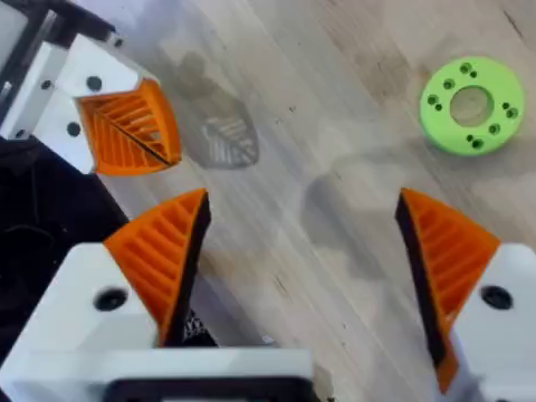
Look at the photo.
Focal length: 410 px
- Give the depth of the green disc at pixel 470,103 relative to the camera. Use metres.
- 0.39 m
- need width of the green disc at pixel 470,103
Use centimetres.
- 9 cm
